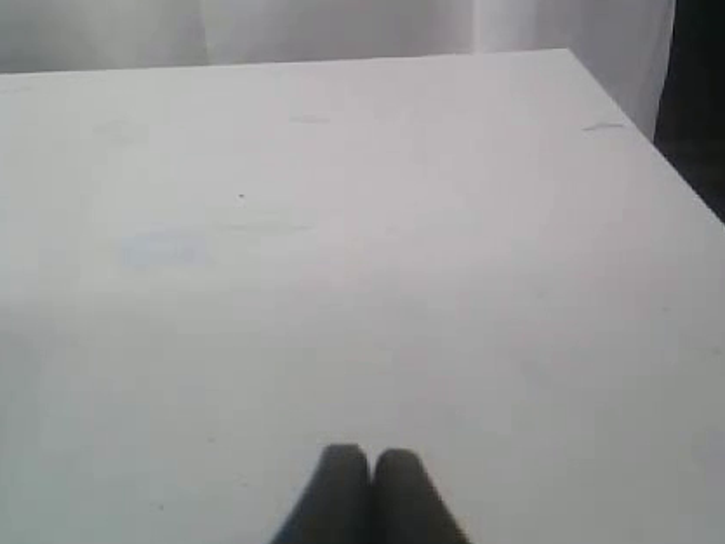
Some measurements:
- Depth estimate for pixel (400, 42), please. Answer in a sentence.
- The z-distance from the camera to pixel (400, 42) is 80.2 cm.
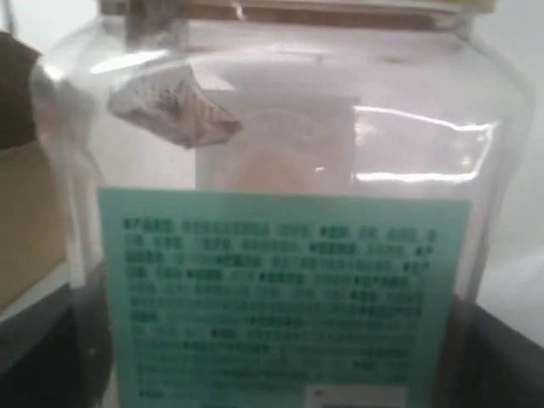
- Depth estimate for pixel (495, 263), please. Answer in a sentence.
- The z-distance from the camera to pixel (495, 263) is 66.2 cm.
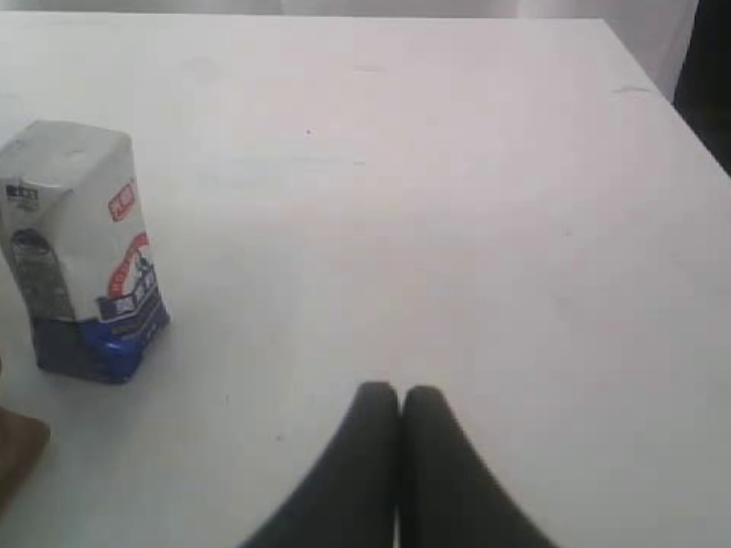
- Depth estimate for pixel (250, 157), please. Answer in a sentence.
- The z-distance from the camera to pixel (250, 157) is 50.9 cm.
